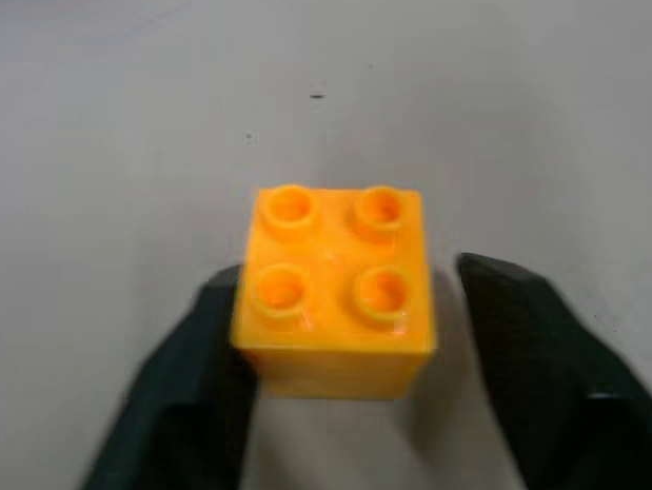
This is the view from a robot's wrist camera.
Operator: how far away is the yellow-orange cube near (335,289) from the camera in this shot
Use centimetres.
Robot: Approx. 7.3 cm
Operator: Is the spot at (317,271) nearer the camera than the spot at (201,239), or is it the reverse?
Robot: The spot at (317,271)
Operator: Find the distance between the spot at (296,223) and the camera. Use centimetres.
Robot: Approx. 7.5 cm
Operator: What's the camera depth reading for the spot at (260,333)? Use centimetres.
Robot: Approx. 6.9 cm
